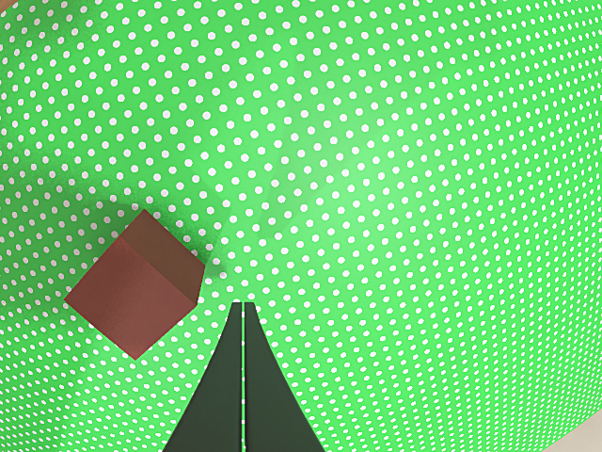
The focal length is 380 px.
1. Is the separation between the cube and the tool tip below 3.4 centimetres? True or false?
False
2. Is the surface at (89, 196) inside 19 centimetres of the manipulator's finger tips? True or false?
True
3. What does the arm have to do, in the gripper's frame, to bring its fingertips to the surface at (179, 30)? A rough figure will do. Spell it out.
Left: three centimetres, up: twelve centimetres, forward: four centimetres
